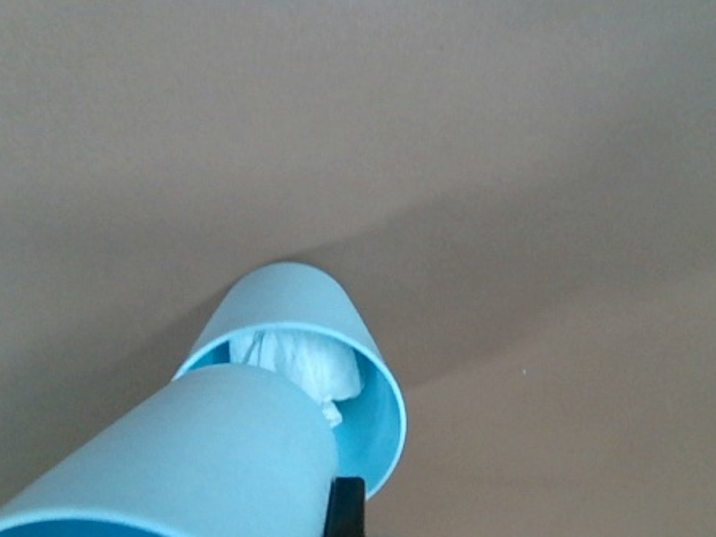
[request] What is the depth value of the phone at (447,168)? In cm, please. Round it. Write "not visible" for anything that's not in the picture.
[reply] not visible
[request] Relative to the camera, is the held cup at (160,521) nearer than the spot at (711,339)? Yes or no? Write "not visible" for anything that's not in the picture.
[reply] yes
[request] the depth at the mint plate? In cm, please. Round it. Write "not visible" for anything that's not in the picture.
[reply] not visible
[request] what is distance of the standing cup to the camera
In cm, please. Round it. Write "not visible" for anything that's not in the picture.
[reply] 22 cm
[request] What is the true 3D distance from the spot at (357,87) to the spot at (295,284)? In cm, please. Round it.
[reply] 8 cm
